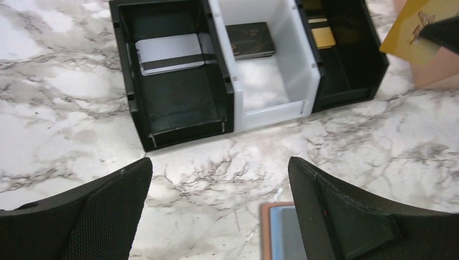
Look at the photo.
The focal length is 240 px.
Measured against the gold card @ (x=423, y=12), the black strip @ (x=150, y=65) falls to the left in the image.
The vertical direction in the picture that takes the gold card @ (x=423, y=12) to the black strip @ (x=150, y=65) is down.
